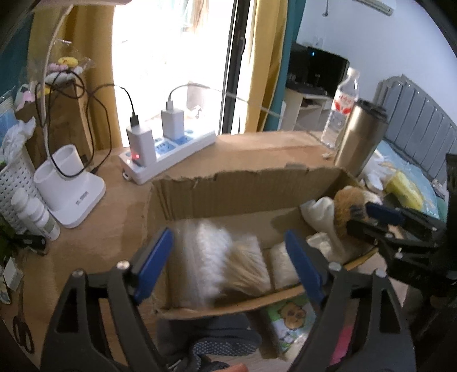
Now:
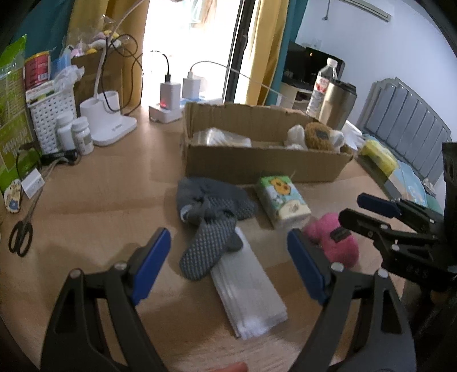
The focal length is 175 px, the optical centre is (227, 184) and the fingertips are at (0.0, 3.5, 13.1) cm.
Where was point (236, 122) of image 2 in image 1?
[232, 195]
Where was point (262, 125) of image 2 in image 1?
[272, 192]
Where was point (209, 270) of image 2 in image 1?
out of view
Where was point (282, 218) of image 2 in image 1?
[288, 360]
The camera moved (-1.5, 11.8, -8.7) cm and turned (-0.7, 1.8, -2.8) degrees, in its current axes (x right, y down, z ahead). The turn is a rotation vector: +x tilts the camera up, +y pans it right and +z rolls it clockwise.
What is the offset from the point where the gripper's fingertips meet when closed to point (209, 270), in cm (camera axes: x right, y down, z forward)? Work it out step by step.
Same point in image 1: out of view, so can't triangulate
Depth by eye ≈ 13.6 cm
Right of the camera ≈ -1.5 cm
Down from the camera ≈ 7.3 cm
Offset = (right, down, depth) - fingertips = (-1.5, 7.3, 13.6) - (0.0, 3.5, 13.1) = (-1.5, 3.8, 0.5) cm
Between the fingers? no
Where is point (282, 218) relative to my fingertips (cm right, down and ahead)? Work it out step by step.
Same point in image 1: (288, 360)
Lens distortion: too large to triangulate
Depth by eye ≈ 17.8 cm
Right of the camera ≈ 5.9 cm
Down from the camera ≈ 3.6 cm
Offset = (right, down, depth) - fingertips = (5.9, 3.6, 17.8) - (0.0, 3.5, 13.1) = (5.9, 0.1, 4.7) cm
Between the fingers? no
